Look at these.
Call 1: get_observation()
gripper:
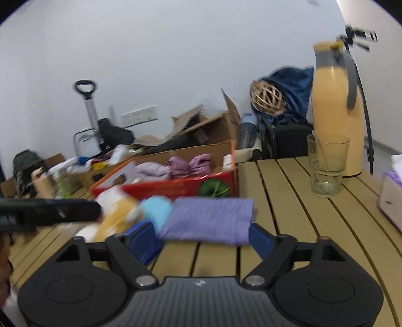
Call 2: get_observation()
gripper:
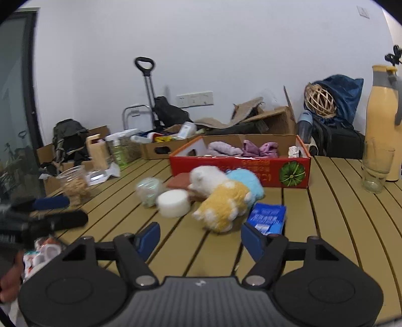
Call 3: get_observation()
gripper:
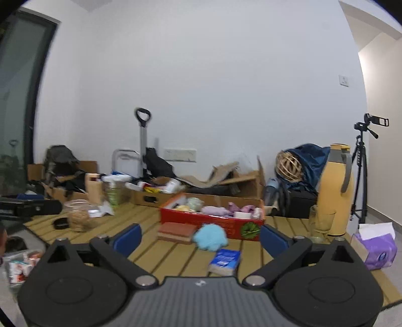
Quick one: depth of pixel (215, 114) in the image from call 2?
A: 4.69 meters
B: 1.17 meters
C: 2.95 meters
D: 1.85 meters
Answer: B: 1.17 meters
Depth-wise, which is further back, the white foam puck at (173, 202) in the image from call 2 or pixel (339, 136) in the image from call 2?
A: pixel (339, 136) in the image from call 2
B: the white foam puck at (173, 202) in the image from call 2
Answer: A: pixel (339, 136) in the image from call 2
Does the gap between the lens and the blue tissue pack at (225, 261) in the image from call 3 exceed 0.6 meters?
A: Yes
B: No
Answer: B: No
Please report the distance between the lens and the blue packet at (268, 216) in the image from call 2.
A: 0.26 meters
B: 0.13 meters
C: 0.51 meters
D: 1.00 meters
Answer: A: 0.26 meters
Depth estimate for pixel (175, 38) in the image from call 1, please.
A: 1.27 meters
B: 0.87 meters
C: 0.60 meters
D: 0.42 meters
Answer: B: 0.87 meters
